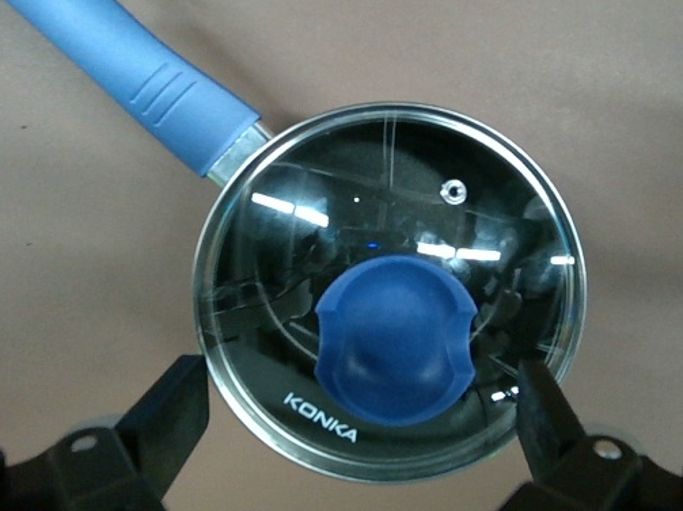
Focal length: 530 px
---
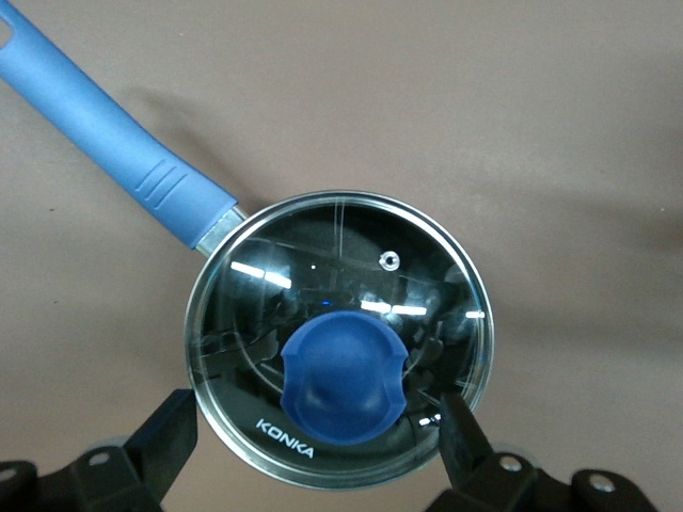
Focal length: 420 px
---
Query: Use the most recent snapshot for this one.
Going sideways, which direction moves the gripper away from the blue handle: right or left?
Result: Right
